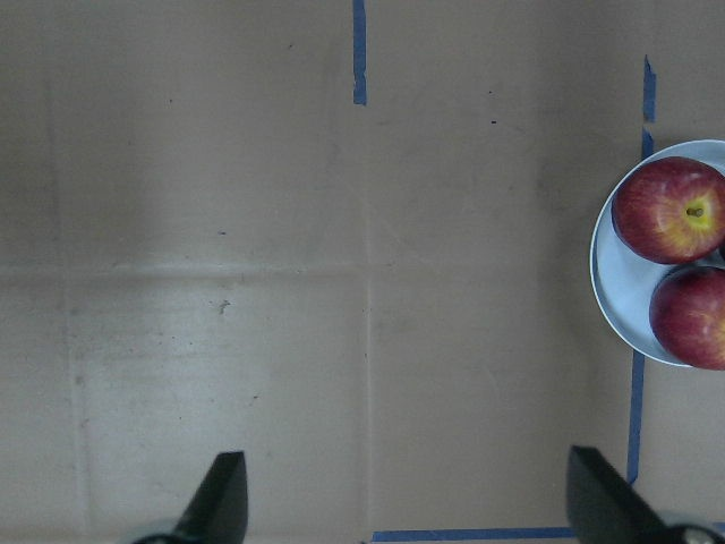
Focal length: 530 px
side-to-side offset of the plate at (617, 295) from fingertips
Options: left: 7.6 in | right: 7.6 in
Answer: right: 7.6 in
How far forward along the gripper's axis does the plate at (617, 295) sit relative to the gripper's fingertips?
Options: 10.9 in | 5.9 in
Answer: 10.9 in
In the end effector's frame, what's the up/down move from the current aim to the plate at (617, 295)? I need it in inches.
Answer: Up: 0.5 in
